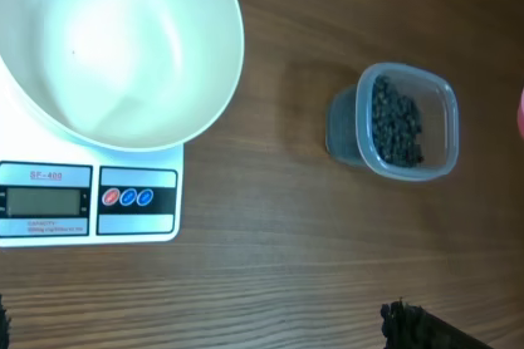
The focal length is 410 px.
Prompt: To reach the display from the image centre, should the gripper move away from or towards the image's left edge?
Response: towards

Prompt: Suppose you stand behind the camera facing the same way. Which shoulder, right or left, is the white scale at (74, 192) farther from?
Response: right

